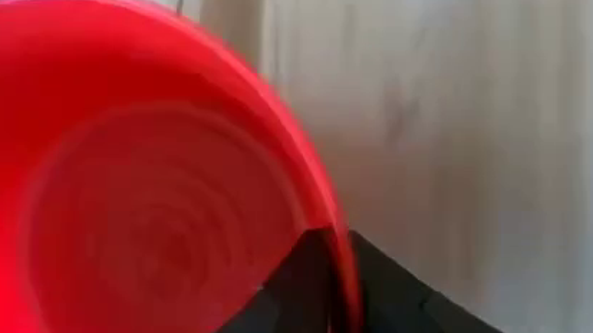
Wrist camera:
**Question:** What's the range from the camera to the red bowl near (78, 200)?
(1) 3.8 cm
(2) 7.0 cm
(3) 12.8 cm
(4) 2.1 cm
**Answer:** (3)

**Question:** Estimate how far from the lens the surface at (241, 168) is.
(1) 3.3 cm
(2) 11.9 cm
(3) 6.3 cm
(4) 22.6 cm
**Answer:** (2)

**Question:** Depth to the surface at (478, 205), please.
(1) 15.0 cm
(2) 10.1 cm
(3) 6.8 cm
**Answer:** (2)

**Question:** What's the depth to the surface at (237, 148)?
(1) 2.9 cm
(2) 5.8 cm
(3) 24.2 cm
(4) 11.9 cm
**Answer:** (4)

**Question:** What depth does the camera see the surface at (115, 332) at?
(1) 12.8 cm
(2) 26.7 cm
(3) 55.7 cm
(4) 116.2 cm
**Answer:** (1)

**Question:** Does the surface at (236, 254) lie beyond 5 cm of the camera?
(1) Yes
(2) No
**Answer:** (1)

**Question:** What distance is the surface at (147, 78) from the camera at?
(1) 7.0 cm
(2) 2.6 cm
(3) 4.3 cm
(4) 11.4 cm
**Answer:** (4)

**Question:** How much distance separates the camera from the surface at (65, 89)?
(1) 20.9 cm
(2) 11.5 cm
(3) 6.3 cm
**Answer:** (2)

